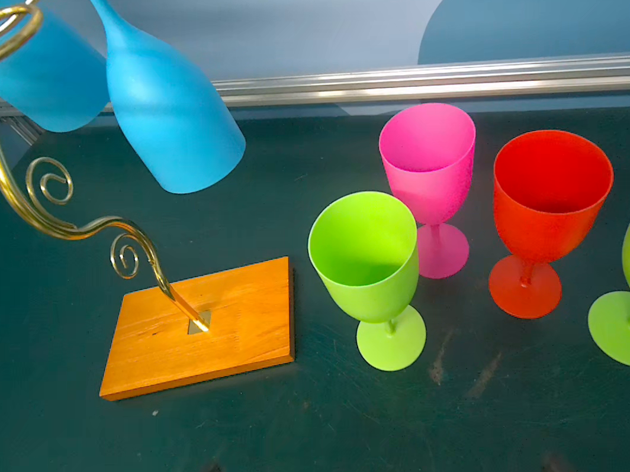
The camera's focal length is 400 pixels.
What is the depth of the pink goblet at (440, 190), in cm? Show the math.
Physical size ≈ 6.8 cm
Endpoints: (391, 188), (467, 192)
Size in pixels = √((467 - 391)² + (192 - 188)²) = 76 px
Depth = focal length · physical size / size in pixels = 400 · 6.8 / 76 = 35.8 cm
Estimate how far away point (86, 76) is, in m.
0.327
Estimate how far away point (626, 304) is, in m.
0.404
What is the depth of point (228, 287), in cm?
48.0
